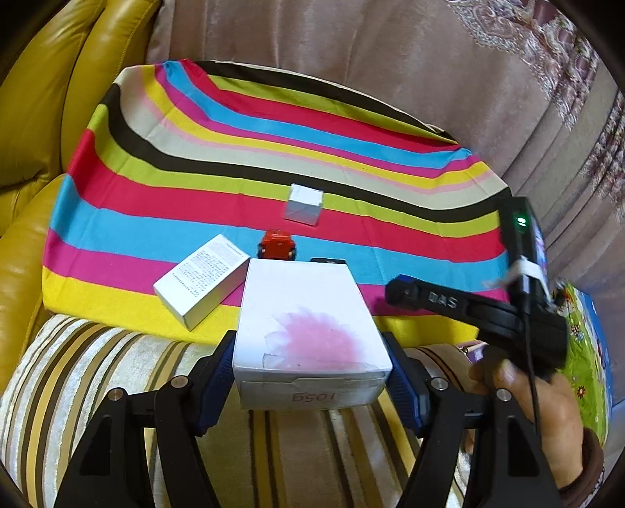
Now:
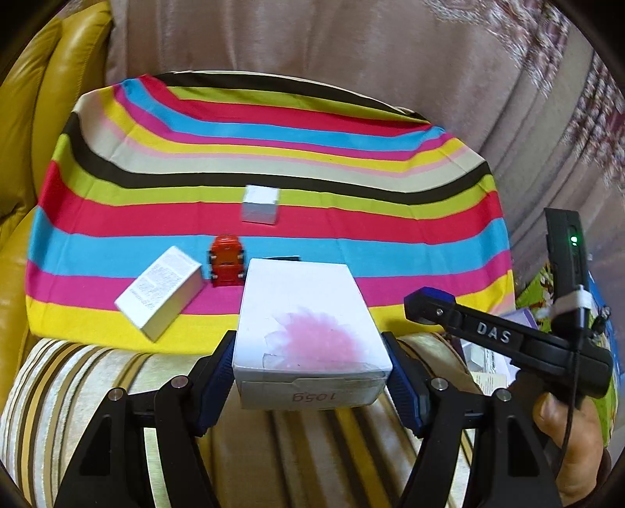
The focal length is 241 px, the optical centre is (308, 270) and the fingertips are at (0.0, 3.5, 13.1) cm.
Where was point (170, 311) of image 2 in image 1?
[212, 301]
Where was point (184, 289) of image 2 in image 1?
[230, 279]
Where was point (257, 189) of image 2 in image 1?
[301, 189]
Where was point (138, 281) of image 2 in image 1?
[181, 266]
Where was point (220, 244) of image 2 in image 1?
[272, 238]
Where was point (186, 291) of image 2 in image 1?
[231, 281]
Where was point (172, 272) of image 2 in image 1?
[219, 261]
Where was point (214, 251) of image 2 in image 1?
[265, 244]
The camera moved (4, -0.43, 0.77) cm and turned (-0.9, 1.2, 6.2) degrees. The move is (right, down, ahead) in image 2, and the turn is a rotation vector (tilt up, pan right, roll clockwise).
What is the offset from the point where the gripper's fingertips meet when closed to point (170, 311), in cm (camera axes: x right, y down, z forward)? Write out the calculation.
Same point in image 1: (212, 301)
Lens distortion: too large to triangulate
Estimated depth: about 19.1 cm
Right of the camera: about -12.5 cm
Down from the camera: about 3.8 cm
From the fingertips = (right, down, depth) - fingertips = (-12.5, 3.8, 19.1) - (0.0, 3.5, 13.1) = (-12.5, 0.3, 6.0) cm
Between the fingers? no
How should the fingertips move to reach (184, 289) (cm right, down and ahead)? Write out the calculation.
Same point in image 1: (230, 279)
Lens distortion: too large to triangulate
Estimated depth: about 19.9 cm
Right of the camera: about -11.2 cm
Down from the camera: about 1.7 cm
From the fingertips = (right, down, depth) - fingertips = (-11.2, 1.7, 19.9) - (0.0, 3.5, 13.1) = (-11.2, -1.8, 6.8) cm
Between the fingers? no
